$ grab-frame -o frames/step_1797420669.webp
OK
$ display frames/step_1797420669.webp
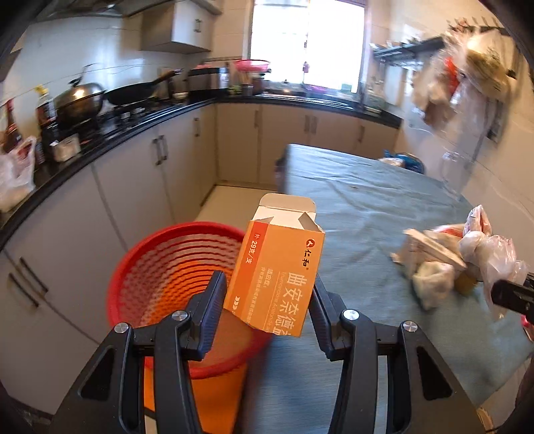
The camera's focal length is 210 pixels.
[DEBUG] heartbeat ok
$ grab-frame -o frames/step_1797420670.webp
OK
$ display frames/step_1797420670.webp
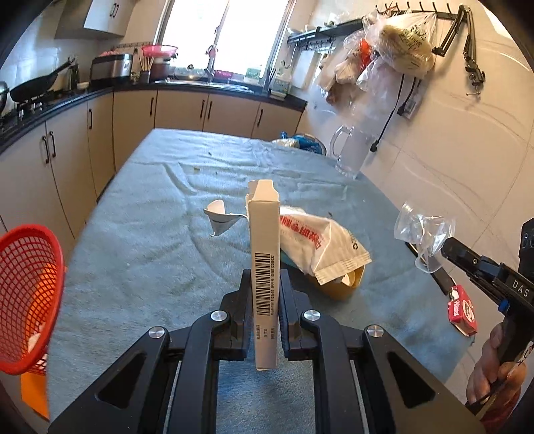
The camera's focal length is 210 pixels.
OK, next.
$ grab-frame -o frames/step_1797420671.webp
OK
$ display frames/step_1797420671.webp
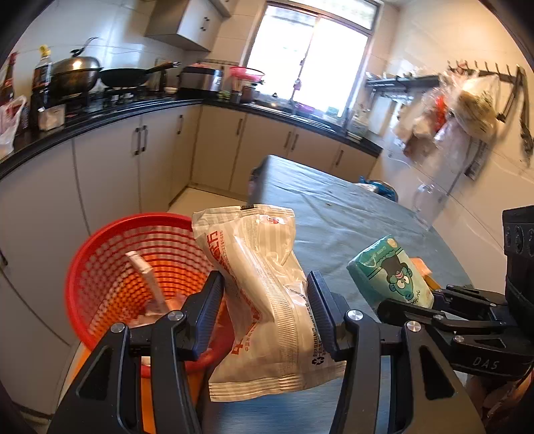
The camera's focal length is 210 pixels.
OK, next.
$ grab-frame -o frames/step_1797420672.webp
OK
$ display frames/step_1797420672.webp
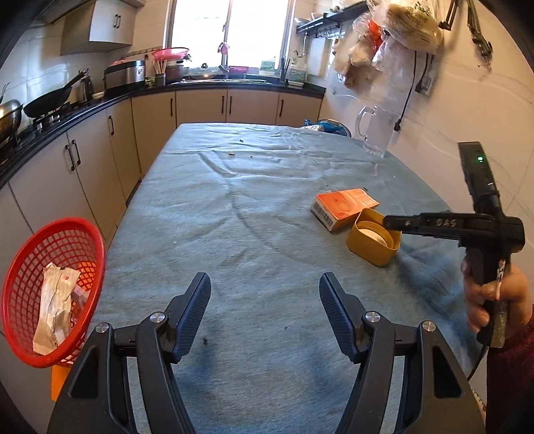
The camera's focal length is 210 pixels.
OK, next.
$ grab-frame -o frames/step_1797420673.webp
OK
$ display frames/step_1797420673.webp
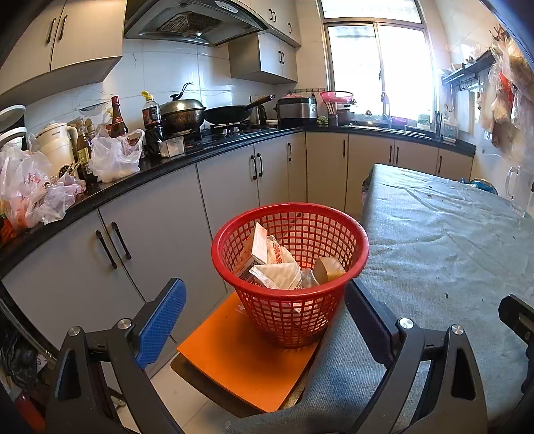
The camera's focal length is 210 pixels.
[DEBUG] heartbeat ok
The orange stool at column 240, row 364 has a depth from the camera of 10.7 in.
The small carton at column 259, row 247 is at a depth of 10.1 in.
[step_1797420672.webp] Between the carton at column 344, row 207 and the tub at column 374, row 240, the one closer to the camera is the tub.
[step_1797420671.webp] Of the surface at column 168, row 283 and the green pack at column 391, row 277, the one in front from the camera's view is the green pack at column 391, row 277.
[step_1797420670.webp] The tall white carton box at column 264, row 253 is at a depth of 3.7 in.
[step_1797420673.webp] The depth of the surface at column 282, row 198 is 55.4 in.
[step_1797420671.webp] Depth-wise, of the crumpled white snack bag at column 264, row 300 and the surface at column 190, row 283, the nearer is the crumpled white snack bag at column 264, row 300.
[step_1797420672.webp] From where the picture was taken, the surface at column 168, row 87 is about 42.6 in away.
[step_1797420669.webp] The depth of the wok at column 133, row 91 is 27.6 in.
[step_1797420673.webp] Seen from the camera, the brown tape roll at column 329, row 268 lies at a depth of 11.4 in.
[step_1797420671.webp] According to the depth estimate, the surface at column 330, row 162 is 59.0 in from the camera.
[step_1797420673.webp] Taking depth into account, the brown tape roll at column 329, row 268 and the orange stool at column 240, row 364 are 8.3 in apart.
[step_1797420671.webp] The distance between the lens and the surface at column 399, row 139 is 40.3 in.
